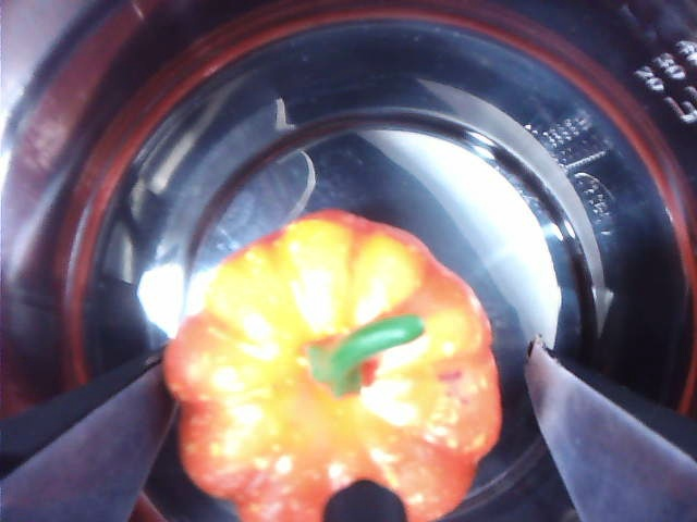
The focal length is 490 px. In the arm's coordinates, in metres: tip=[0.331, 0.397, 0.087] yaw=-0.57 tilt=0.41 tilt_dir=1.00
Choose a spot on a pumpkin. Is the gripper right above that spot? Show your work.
Pumpkin: at (332, 371)
Going straight down, the gripper lands at: (356, 354)
Error right in the picture ≈ -0.005 m
Error up in the picture ≈ 0.004 m
Picture right, in the arm's axes = (cos(yaw), sin(yaw)) = (cos(-0.57), sin(-0.57)) = (0.842, -0.540)
Picture up, in the arm's axes = (-sin(yaw), cos(yaw)) = (0.540, 0.842)
Move = error right × picture right + error up × picture up = -0.005 × (0.842, -0.540) + 0.004 × (0.540, 0.842) = (-0.002, 0.006) m
Target = tip + move = (0.331, 0.397) + (-0.002, 0.006) = (0.329, 0.403) m
Length of the move = √((-0.002)² + 0.006²) = 0.006 m
Lined up (within 0.02 m)? 0.006 < 0.02, so yes
